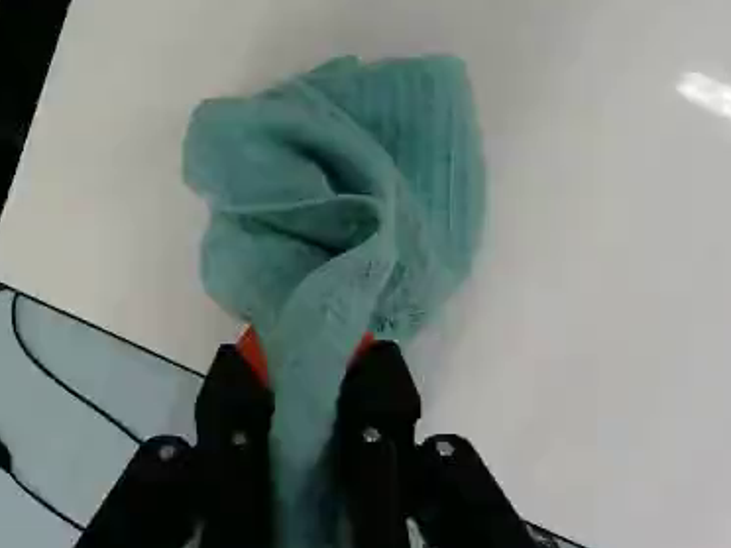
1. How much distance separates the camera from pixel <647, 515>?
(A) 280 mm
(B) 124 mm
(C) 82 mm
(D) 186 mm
(A) 280 mm
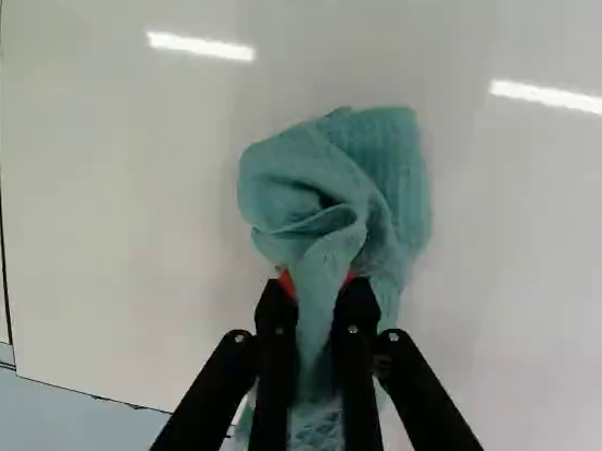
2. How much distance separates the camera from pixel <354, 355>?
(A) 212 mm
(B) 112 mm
(B) 112 mm
